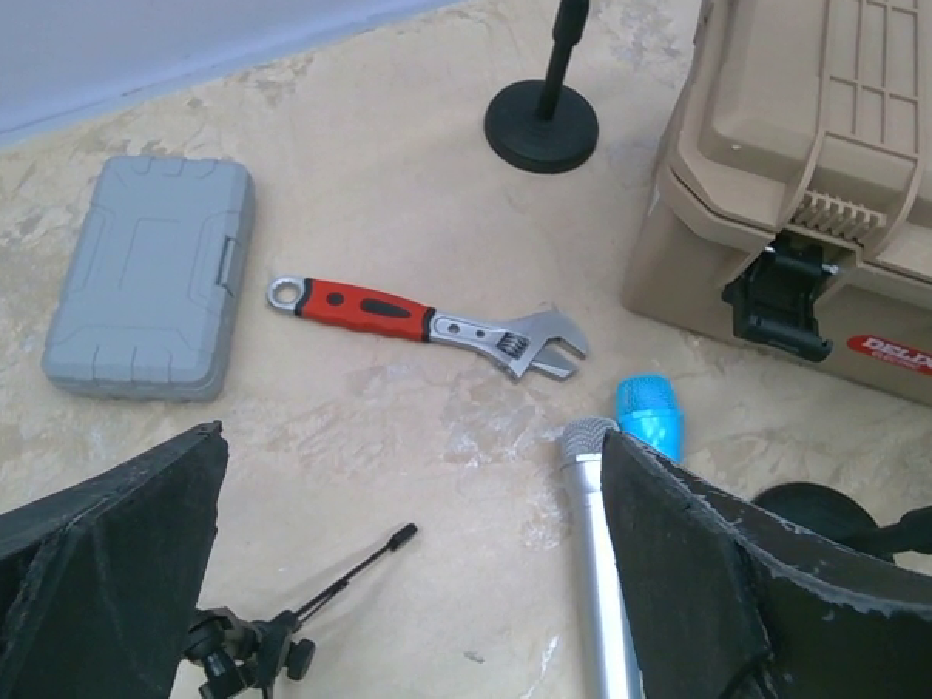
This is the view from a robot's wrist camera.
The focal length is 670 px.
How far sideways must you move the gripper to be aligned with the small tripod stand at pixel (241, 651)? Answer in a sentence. Taken left-right from the claw, the small tripod stand at pixel (241, 651) is located 3.1 inches to the left.
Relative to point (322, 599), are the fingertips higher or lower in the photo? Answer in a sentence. The fingertips are higher in the photo.
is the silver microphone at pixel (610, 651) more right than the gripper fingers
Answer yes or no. yes
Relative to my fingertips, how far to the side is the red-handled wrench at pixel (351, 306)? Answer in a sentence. Taken left-right from the claw, the red-handled wrench is located 2.7 inches to the left.
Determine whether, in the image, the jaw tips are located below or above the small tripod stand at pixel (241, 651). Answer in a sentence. The jaw tips appear above the small tripod stand at pixel (241, 651) in the image.
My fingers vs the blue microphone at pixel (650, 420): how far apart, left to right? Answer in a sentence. For the fingers to line up with the blue microphone at pixel (650, 420), the hand should shift 5.9 inches to the right.
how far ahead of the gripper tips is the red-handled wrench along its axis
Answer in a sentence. For the fingertips to be even with the red-handled wrench, the arm must advance 11.1 inches.
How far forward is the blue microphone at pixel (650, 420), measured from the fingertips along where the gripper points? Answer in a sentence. The approach-axis offset between the TCP and the blue microphone at pixel (650, 420) is 7.3 inches.
